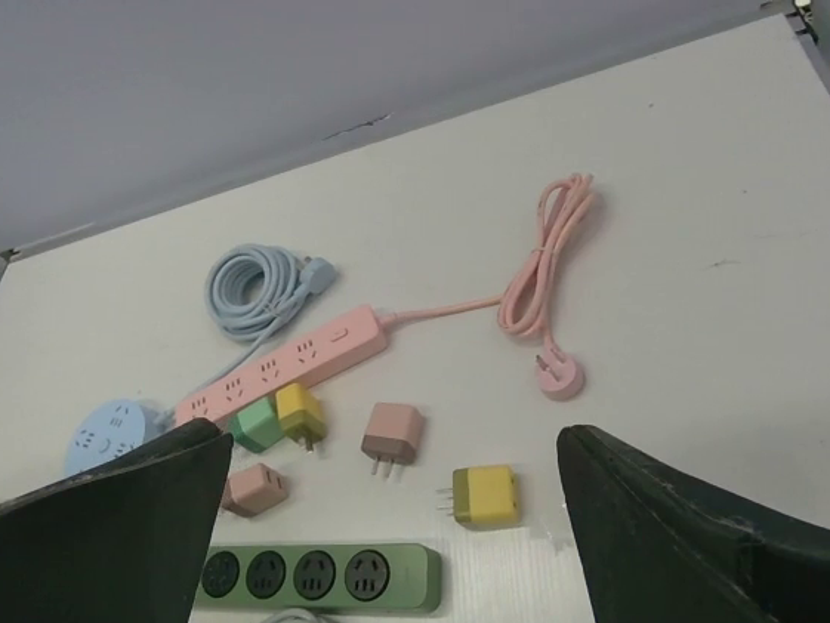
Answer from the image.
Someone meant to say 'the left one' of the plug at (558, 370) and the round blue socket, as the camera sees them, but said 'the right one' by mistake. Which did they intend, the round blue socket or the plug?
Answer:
The round blue socket
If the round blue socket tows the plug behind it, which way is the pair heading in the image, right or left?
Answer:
Left
